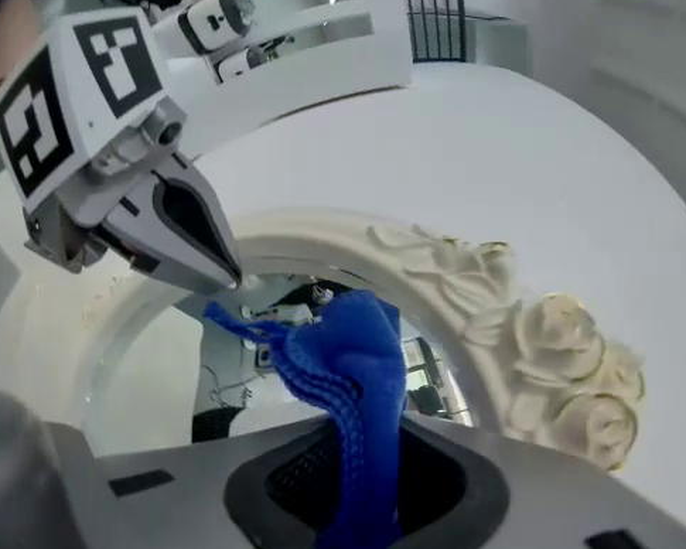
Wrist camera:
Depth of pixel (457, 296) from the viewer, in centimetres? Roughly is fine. 11 cm
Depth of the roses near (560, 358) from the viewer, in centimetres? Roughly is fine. 6 cm
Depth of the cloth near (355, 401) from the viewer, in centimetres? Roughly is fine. 8 cm
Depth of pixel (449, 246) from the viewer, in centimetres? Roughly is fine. 13 cm
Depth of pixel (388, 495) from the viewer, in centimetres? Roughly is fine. 6 cm
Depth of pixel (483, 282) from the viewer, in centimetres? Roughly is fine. 11 cm
